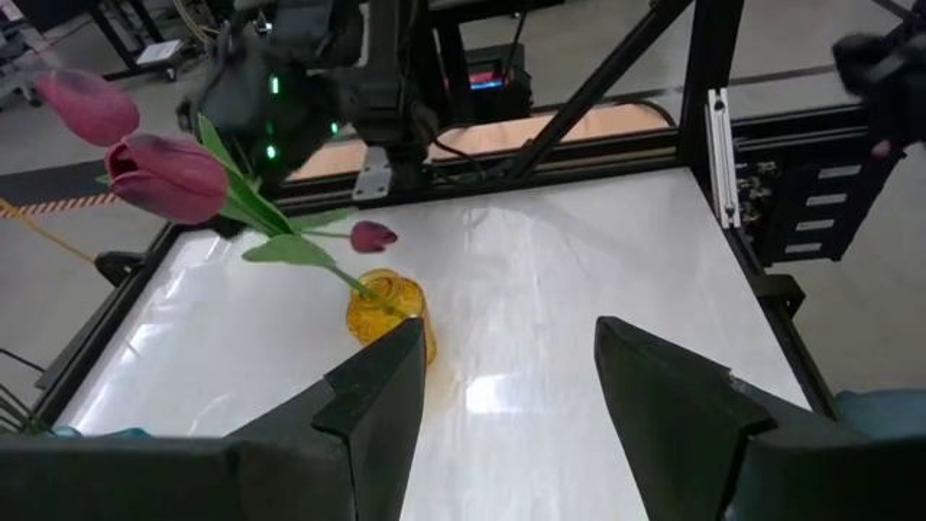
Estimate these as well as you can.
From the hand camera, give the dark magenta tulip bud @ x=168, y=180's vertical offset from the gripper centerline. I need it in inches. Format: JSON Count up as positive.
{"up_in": 0.8}
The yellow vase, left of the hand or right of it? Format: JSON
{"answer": "left"}
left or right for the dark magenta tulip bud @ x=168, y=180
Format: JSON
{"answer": "left"}
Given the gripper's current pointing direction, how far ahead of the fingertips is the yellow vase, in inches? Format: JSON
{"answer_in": 10.3}
